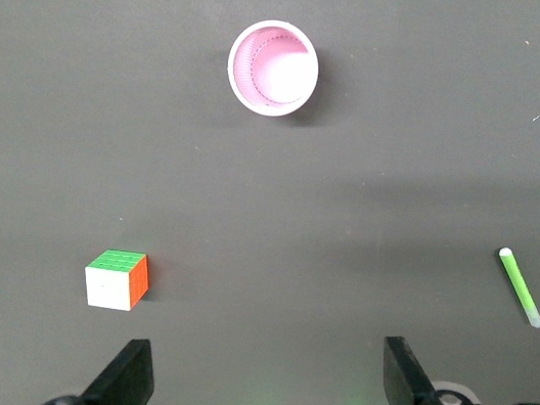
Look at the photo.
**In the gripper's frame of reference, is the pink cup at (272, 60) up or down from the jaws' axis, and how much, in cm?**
Up 21.7 centimetres

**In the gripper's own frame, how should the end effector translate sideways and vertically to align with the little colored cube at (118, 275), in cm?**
Left 23.1 centimetres and down 5.4 centimetres

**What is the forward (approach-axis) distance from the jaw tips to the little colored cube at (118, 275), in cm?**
37.1 centimetres

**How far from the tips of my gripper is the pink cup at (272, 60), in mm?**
393 millimetres

